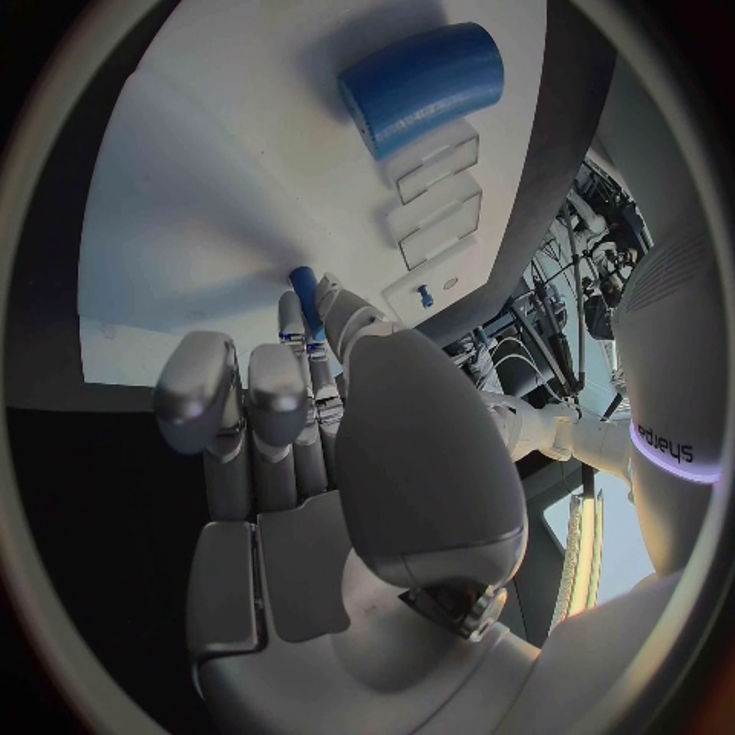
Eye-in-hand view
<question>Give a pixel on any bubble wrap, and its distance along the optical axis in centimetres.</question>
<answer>no bubble wrap in this image</answer>
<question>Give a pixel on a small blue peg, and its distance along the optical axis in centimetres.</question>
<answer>(307, 293), 11.9 centimeters</answer>
